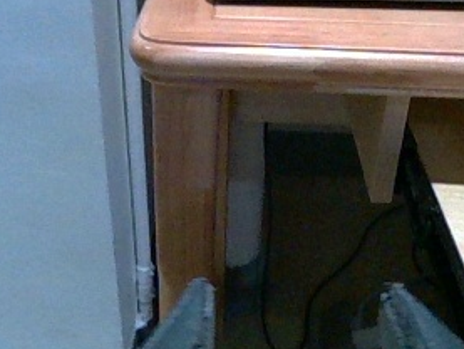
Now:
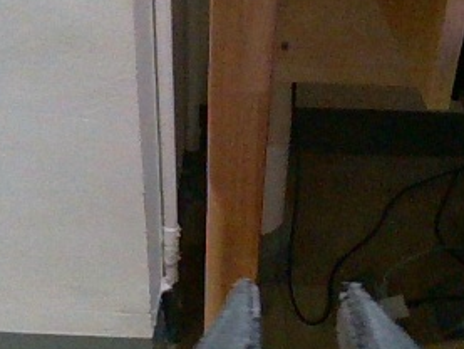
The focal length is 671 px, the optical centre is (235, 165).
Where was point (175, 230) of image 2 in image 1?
[148, 269]
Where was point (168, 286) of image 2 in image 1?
[142, 322]
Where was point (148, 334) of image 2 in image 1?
out of view
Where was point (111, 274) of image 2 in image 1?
[83, 317]
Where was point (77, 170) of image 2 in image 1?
[46, 219]
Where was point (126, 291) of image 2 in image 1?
[98, 333]
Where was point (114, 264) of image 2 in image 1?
[86, 308]
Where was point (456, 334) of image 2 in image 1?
out of view
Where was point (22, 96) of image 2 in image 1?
out of view
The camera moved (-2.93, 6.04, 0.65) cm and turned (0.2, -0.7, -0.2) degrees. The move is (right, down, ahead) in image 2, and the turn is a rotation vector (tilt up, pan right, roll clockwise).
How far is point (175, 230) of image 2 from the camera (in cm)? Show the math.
Match in image 1: (148, 269)
Lens distortion: small
Without the rotation = (148, 269) rotated by (-0.2, 0.7, 0.2) degrees = (156, 271)
Disparity in y = 271 - 230 = 41 px
Pixels from centre = 271 - 165 = 106 px
Depth = (focal length * move down - pixels from centre * move ahead) / disparity = (671 * 6.04 - 106 * 0.65) / 41 = (4052.84 - 68.9) / 41 = 3983.94 / 41 = 97.2 cm
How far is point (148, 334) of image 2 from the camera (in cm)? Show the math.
Match in image 1: out of view, so can't triangulate
Estimated depth: about 94.1 cm
